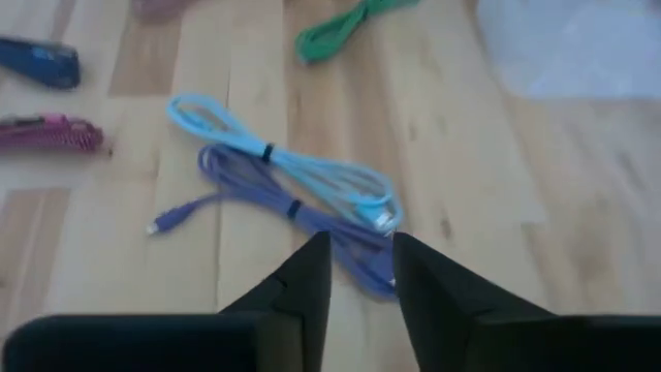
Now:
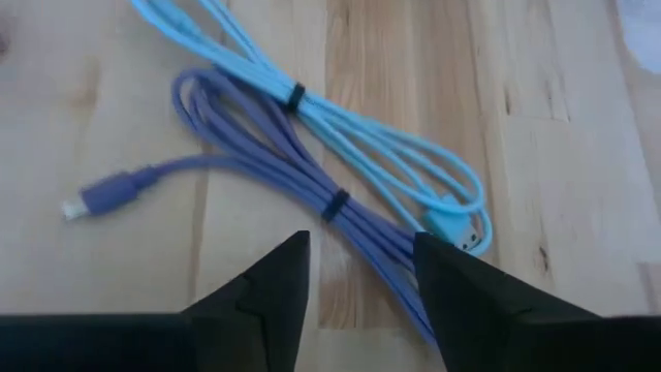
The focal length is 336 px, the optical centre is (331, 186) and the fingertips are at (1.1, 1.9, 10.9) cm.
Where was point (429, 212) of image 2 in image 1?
[357, 207]
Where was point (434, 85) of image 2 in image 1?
[358, 131]
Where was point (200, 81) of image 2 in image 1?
[213, 152]
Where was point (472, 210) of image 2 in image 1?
[385, 201]
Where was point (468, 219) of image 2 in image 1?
[385, 207]
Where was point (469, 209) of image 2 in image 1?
[383, 200]
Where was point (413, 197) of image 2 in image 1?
[347, 200]
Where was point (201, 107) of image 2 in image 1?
[215, 167]
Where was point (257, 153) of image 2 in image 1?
[250, 188]
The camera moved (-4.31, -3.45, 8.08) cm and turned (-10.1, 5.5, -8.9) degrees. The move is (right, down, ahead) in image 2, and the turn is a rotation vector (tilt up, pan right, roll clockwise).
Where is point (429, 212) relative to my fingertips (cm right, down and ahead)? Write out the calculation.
Match in image 1: (357, 207)
Lens distortion: small
Without the rotation = (357, 207) rotated by (10.1, -5.5, 8.9) degrees = (326, 149)
Disparity in x = 326 − 429 = -103 px
Pixels from centre = 326 − 331 = -5 px
Depth = (focal length × move right − pixels from centre × move ahead) ÷ disparity = (336 × (-4.31) − (-5) × 8.08) ÷ (-103) = (-1448.16 − (-40.4)) ÷ (-103) = -1407.76 ÷ (-103) = 13.7 cm
Right of the camera = (x − centre x) × depth ÷ focal length = (429 − 331) × 13.7 ÷ 336 = 4.0 cm
Down from the camera = (y − centre y) × depth ÷ focal length = (212 − 186) × 13.7 ÷ 336 = 1.1 cm
From the fingertips = (right, down, depth) − fingertips = (4.0, 1.1, 13.7) − (1.1, 1.9, 10.9) = (2.9, -0.8, 2.8) cm
Would the fingertips close on that exact spot? no
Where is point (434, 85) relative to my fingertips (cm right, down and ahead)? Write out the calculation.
Match in image 1: (358, 131)
Lens distortion: small
Without the rotation = (358, 131) rotated by (10.1, -5.5, 8.9) degrees = (339, 71)
Disparity in x = 339 − 434 = -95 px
Pixels from centre = 339 − 331 = 8 px
Depth = (focal length × move right − pixels from centre × move ahead) ÷ disparity = (336 × (-4.31) − 8 × 8.08) ÷ (-95) = (-1448.16 − 64.64) ÷ (-95) = -1512.8 ÷ (-95) = 15.9 cm
Right of the camera = (x − centre x) × depth ÷ focal length = (434 − 331) × 15.9 ÷ 336 = 4.9 cm
Down from the camera = (y − centre y) × depth ÷ focal length = (85 − 186) × 15.9 ÷ 336 = -4.8 cm
From the fingertips = (right, down, depth) − fingertips = (4.9, -4.8, 15.9) − (1.1, 1.9, 10.9) = (3.8, -6.7, 5.0) cm
Would the fingertips close on that exact spot? no
